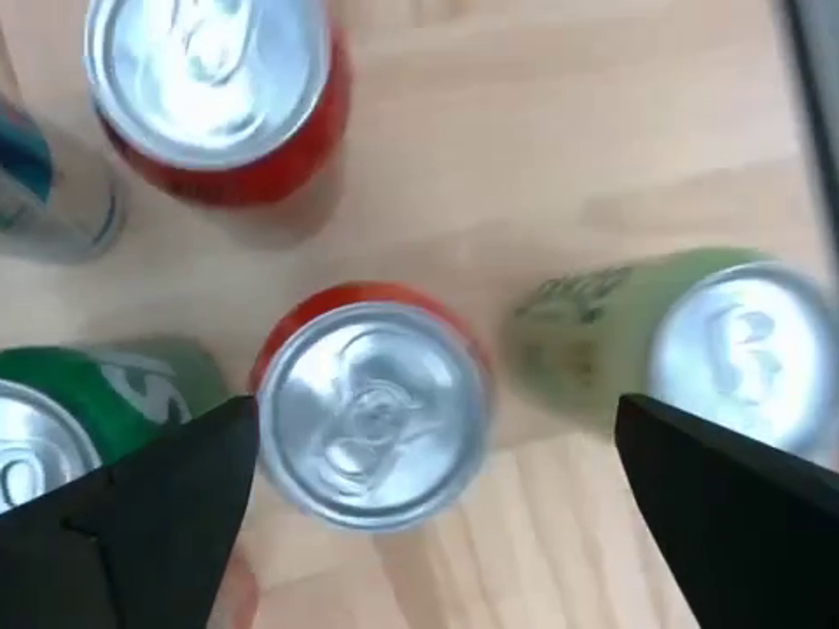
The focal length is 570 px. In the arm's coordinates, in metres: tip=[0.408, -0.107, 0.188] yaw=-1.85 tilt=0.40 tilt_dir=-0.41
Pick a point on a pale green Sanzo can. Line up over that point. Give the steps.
Pale green Sanzo can: pixel (719, 357)
Spot straight below the gripper: (432, 403)
Gap right in the picture ≈ 0.069 m
Gap up in the picture ≈ 0.012 m
Picture right, in the arm's axes = (cos(yaw), sin(yaw)) = (cos(-1.85), sin(-1.85)) = (-0.276, -0.961)
Picture up, in the arm's axes = (-sin(yaw), cos(yaw)) = (0.961, -0.276)
Move = gap right × picture right + gap up × picture up = 0.069 × (-0.276, -0.961) + 0.012 × (0.961, -0.276) = (-0.008, -0.070) m
Target = tip + move = (0.408, -0.107) + (-0.008, -0.070) = (0.400, -0.177) m
Distance to move = √((-0.008)² + (-0.070)²) = 0.070 m
Already lined up (within 0.02 m)? 0.070 ≥ 0.02, so no
